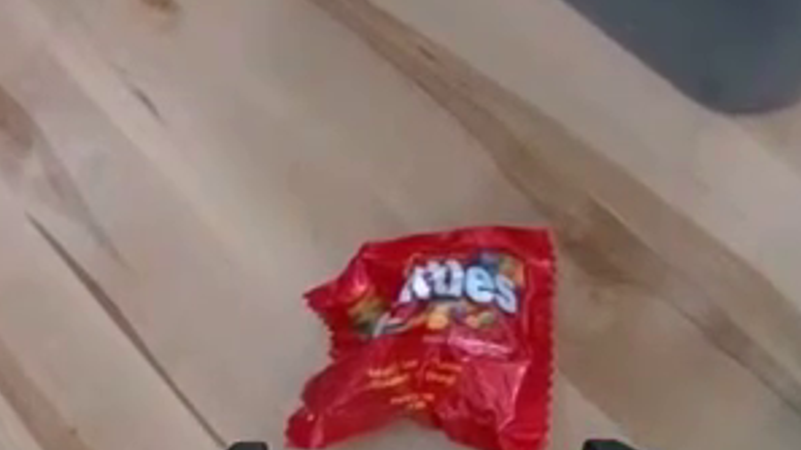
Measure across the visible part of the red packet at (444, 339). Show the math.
Real size ~ 6.2 cm
Edges: (328, 331), (554, 347)
Size in the image = sqrt((554 - 328)**2 + (347 - 331)**2) = 227 px
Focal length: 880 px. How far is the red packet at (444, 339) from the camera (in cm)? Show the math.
Distance from the camera = focal length * real size / size in the image = 880 * 6.2 / 227 = 24.0 cm
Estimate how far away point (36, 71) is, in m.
0.307
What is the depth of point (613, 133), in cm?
26.2
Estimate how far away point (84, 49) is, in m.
0.305
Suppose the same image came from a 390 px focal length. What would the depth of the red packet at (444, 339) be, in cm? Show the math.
Distance from the camera = focal length * real size / size in the image = 390 * 6.2 / 227 = 10.7 cm
